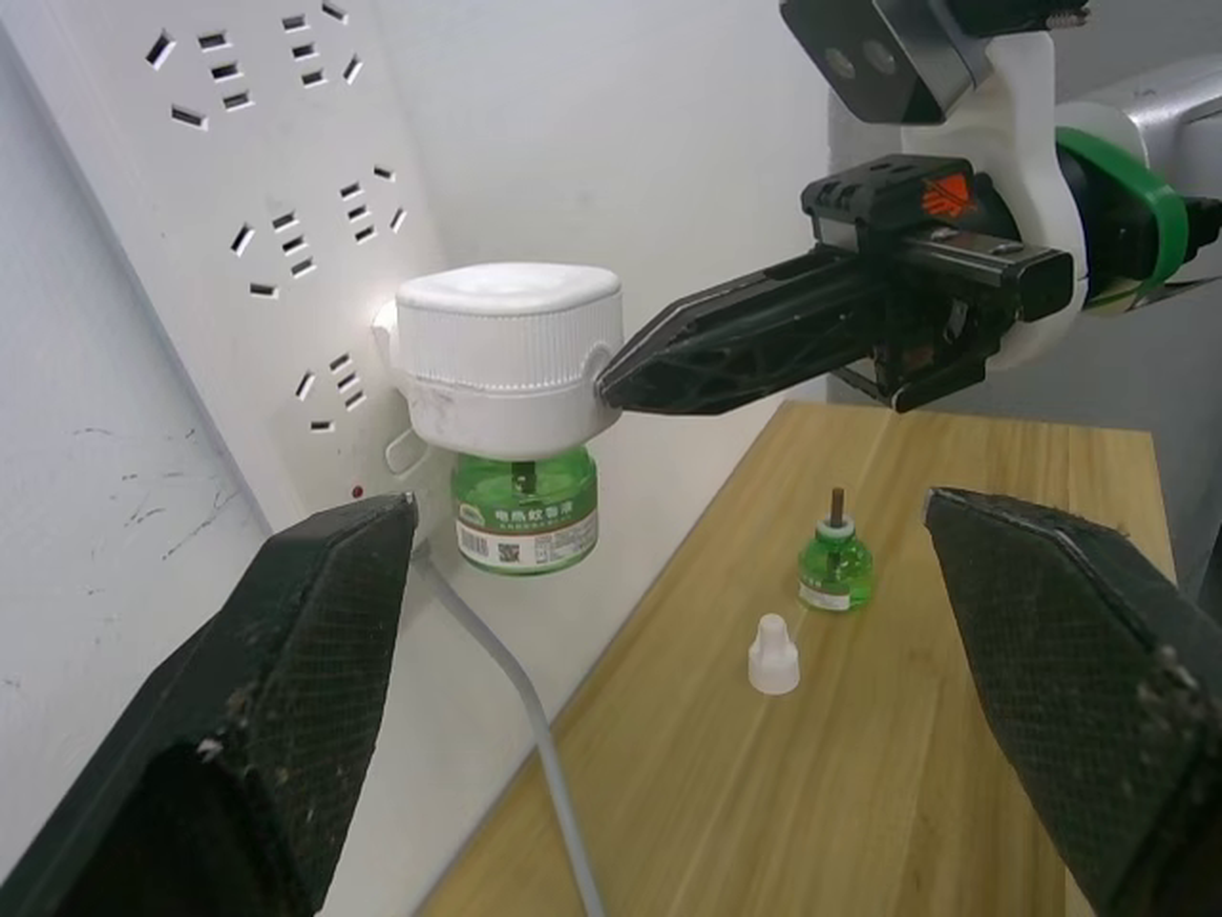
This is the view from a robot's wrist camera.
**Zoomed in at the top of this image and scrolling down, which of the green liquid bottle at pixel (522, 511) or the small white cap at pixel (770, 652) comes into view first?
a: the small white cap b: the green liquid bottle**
b: the green liquid bottle

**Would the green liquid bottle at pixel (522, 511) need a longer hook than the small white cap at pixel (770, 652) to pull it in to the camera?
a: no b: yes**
a: no

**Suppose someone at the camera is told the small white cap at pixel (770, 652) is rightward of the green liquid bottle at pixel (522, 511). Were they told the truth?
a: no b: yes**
b: yes

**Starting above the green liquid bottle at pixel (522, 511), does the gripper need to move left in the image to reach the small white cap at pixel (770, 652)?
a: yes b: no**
b: no

